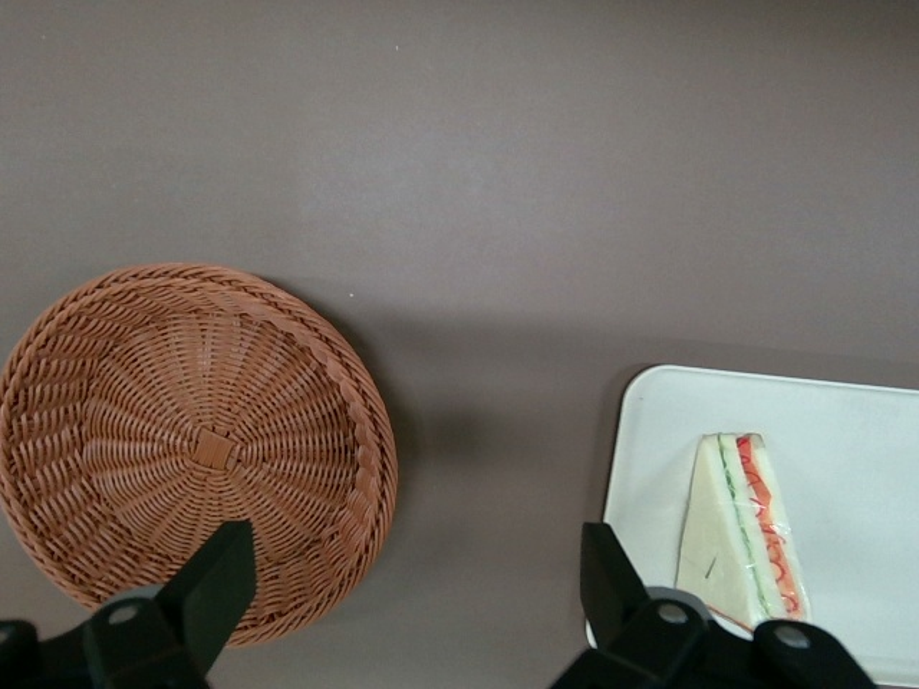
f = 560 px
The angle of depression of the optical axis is 81 degrees.
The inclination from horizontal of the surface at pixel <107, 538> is 55 degrees.
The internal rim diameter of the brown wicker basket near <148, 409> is 10.5 in.
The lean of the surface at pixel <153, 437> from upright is 85 degrees.
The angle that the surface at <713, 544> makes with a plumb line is 6 degrees.
